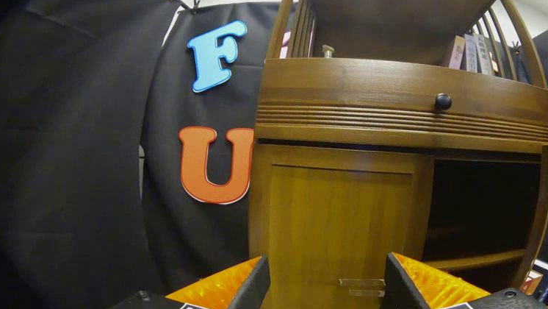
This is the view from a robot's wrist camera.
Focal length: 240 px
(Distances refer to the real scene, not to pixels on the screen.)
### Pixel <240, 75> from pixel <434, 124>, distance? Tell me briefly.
~674mm

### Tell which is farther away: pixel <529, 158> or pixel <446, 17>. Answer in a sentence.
My answer is pixel <446, 17>.

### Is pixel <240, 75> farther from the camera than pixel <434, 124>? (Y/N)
Y

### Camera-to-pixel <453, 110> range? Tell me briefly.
Maybe 252mm.

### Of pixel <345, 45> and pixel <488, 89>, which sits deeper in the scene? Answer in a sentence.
It would be pixel <345, 45>.

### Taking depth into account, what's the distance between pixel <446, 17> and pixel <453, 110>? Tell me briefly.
Around 514mm.

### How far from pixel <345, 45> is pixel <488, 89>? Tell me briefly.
Roughly 494mm.

